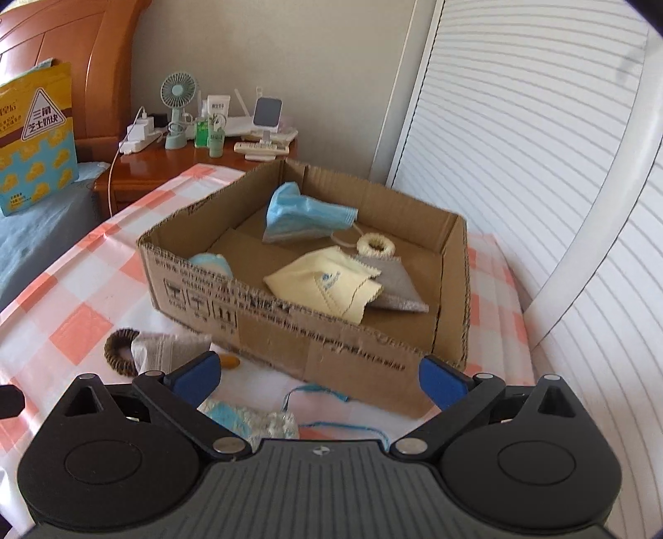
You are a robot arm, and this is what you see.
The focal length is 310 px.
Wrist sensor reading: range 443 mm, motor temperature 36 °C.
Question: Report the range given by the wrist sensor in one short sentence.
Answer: The wrist sensor gives a range of 443 mm.

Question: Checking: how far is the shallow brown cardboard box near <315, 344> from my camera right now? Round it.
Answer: The range from the camera to the shallow brown cardboard box near <315, 344> is 20 cm.

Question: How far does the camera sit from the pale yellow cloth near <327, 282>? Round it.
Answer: The image puts the pale yellow cloth near <327, 282> at a depth of 29 cm.

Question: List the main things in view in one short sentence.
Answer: In view are a cardboard box holding a blue face mask and cloth items, a checked tablecloth, hair ties, a small fan on a bedside table, a bed with a yellow and blue bag, white louvred doors and a black gripper.

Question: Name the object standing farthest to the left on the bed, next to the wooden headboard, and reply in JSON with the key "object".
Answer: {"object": "yellow and blue bag"}

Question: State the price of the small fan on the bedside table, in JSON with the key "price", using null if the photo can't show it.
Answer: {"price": null}

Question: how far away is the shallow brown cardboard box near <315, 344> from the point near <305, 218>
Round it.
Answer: As the crow flies, the point near <305, 218> to the shallow brown cardboard box near <315, 344> is 16 cm.

